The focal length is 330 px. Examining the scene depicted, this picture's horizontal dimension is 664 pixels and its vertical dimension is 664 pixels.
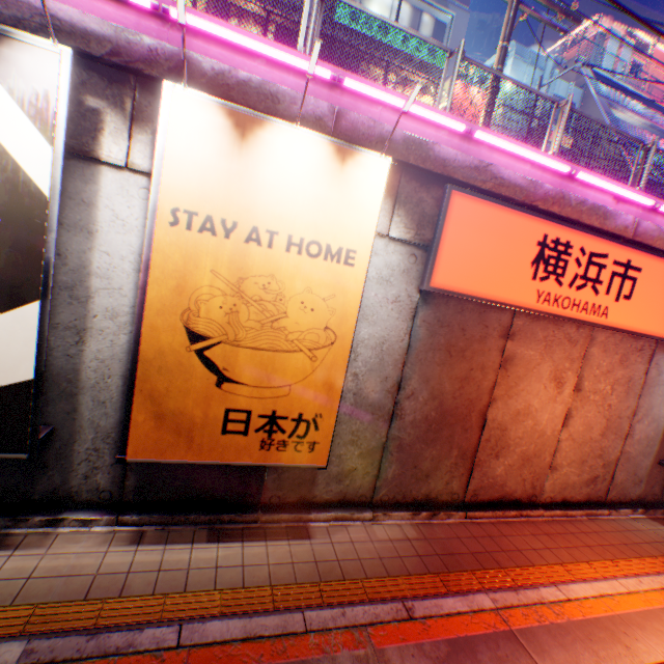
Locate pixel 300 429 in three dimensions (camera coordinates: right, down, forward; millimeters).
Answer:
(-445, 1364, 4668)

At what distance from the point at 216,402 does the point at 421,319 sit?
137 inches

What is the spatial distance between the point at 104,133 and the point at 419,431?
635 centimetres

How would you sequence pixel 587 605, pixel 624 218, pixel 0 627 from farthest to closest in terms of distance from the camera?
pixel 624 218 → pixel 587 605 → pixel 0 627

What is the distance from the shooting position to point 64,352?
431 centimetres

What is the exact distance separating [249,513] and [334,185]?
5.05 meters

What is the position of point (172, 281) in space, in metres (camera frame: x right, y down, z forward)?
(-1.87, -0.59, 3.89)

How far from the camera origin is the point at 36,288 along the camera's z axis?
3.55 meters

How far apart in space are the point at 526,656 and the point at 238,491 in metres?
4.31

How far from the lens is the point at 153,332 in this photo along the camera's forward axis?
12.9 ft

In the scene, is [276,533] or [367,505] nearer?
[276,533]

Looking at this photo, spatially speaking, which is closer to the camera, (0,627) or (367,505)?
(0,627)

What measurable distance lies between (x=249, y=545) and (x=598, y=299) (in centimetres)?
755

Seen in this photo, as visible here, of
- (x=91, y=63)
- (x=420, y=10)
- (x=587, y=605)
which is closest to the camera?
(x=91, y=63)

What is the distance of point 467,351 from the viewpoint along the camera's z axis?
19.7 ft

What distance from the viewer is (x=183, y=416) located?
420 cm

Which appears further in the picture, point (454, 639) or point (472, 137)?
point (472, 137)

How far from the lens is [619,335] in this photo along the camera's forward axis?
6.97m

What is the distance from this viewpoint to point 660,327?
7.05 m

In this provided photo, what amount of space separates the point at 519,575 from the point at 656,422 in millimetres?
5537

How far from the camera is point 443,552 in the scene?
5.50 meters

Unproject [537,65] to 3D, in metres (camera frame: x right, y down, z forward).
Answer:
(11.54, -14.92, 18.61)

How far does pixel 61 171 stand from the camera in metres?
3.45
